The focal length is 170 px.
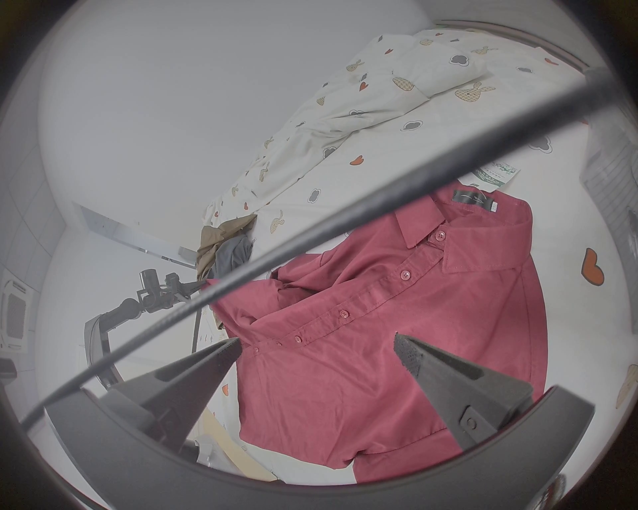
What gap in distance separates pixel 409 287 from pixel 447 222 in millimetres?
87

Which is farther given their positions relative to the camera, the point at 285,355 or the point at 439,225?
the point at 285,355

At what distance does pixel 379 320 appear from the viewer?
0.650 feet

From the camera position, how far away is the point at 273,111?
75.2cm

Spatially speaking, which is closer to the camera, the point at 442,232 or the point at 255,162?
the point at 442,232

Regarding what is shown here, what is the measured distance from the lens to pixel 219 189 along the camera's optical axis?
1.219 m

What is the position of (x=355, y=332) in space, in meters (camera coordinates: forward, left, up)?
(0.213, -0.048, -0.102)

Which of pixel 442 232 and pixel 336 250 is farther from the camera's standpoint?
pixel 336 250

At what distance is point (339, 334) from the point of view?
0.226 m

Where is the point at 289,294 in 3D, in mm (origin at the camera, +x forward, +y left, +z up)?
(284, 49, -66)

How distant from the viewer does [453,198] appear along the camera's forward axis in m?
0.168

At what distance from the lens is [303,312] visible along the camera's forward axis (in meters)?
0.247

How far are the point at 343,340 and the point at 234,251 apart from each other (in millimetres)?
519

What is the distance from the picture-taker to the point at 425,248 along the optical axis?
0.579 ft

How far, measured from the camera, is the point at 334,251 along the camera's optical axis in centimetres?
25.0

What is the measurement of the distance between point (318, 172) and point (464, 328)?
47.8cm

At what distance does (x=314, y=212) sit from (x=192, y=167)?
3.992ft

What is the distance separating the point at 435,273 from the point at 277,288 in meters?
0.239

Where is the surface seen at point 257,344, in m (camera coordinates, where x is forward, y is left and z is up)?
(0.348, 0.138, -0.201)

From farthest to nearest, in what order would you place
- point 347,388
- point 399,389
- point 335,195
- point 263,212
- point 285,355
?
point 263,212 > point 335,195 > point 285,355 > point 347,388 > point 399,389

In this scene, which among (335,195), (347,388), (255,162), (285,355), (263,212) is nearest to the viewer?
(347,388)

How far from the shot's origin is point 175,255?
13.445ft

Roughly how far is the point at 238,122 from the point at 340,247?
1051 millimetres
